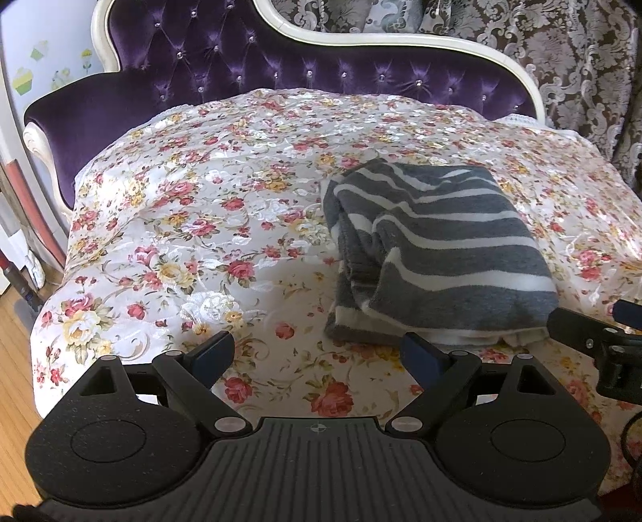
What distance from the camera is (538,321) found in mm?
147

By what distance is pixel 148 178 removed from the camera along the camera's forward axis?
0.38 m

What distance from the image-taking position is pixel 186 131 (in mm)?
467

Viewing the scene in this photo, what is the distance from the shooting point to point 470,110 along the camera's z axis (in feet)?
1.90

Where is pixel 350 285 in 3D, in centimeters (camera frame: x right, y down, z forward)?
(2.0, 1.1, 18.2)

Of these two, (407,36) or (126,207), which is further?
(407,36)

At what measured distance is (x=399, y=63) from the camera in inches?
22.97

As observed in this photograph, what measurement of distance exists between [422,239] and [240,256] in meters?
0.14

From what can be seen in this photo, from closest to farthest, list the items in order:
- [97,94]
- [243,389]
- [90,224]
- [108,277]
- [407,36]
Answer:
[243,389] < [108,277] < [90,224] < [97,94] < [407,36]

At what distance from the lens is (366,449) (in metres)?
0.05

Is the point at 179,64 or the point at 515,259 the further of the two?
the point at 179,64

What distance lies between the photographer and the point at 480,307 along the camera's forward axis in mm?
154

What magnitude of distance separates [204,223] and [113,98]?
1.721 ft

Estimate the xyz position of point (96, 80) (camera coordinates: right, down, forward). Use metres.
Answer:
(-0.493, -0.420, 0.430)

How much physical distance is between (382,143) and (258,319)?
0.34 m

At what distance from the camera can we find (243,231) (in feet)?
0.87

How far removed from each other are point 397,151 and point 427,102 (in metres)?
0.39
